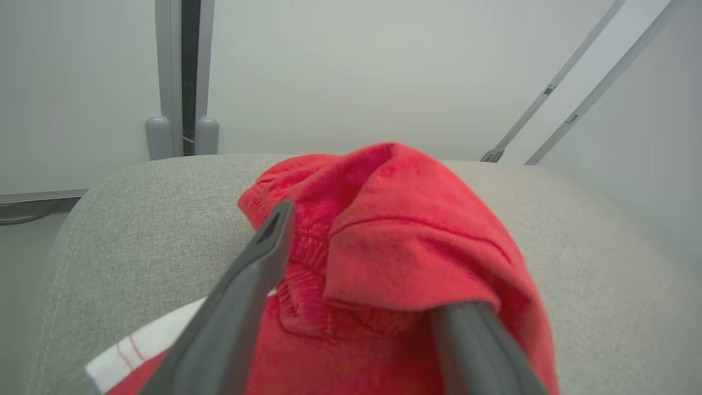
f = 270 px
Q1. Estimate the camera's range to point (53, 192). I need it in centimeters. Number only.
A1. 46.4

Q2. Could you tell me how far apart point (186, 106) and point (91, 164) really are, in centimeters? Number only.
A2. 19.8

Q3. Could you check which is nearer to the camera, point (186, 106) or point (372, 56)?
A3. point (186, 106)

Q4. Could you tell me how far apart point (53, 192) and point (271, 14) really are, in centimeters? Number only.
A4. 50.6

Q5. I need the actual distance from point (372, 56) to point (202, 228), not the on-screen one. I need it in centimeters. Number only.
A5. 50.0

